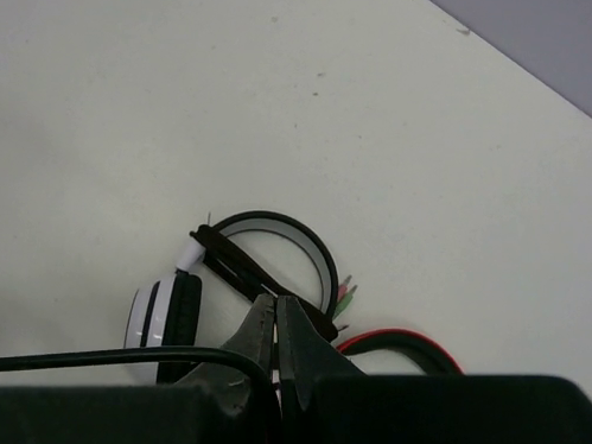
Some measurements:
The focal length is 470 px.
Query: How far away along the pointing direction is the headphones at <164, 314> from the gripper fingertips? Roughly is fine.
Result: 4 inches
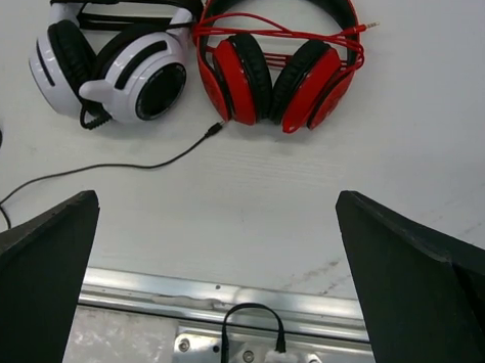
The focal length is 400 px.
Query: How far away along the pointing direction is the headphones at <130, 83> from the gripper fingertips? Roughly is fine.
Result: 7 inches
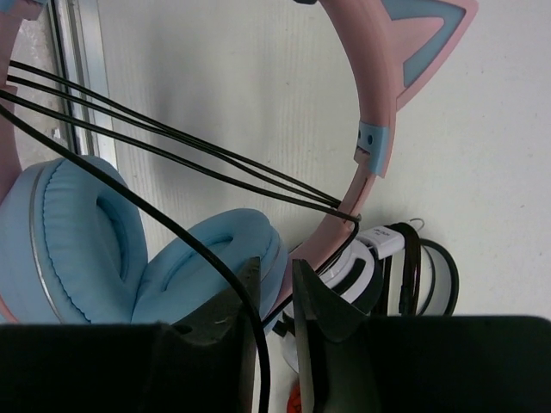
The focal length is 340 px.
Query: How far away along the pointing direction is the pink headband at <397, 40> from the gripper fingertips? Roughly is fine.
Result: 2 inches
